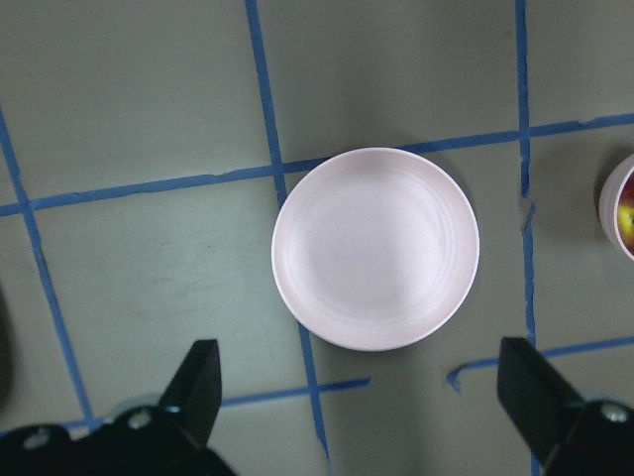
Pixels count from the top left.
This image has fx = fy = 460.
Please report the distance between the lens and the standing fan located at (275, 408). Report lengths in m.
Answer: Not in this picture
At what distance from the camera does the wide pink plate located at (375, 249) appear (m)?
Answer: 0.456 m
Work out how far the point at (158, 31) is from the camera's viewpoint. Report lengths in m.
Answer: 0.404 m
